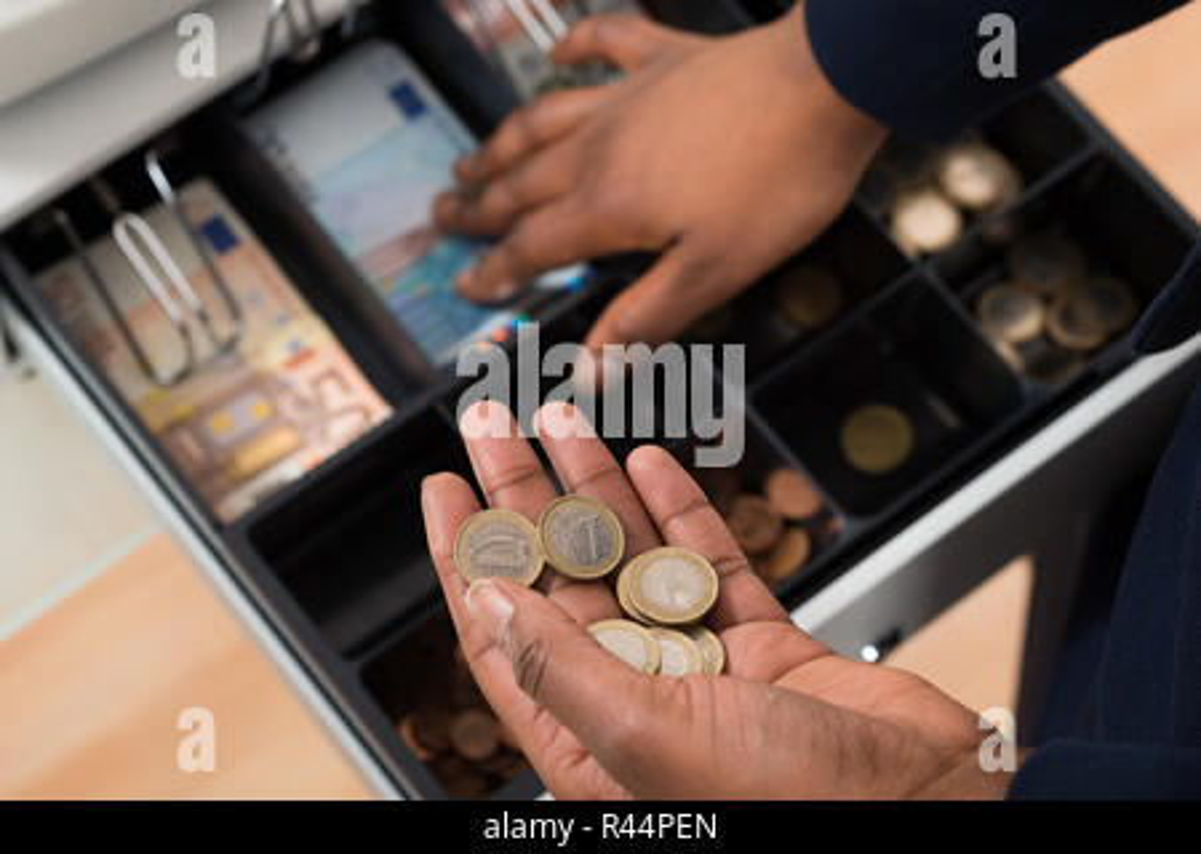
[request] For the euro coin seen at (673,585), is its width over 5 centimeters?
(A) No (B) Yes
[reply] A
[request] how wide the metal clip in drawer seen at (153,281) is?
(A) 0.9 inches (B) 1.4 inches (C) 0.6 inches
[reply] B
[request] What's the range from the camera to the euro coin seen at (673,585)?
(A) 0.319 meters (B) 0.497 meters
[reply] B
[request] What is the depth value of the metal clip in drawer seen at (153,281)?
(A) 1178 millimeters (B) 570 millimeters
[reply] B
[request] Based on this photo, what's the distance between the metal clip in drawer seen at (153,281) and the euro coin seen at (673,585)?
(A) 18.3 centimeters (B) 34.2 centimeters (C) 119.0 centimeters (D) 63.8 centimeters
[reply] A
